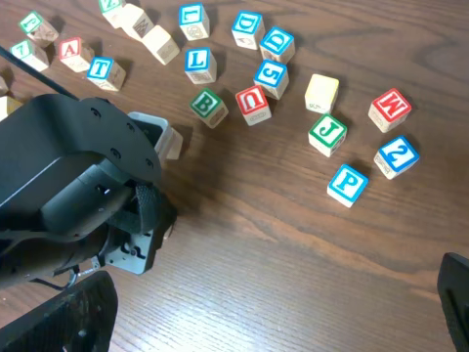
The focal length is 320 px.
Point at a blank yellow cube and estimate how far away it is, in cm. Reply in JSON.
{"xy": [321, 93], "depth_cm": 34.5}
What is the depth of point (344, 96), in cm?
37.2
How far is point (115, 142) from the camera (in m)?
0.178
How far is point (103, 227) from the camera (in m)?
0.237
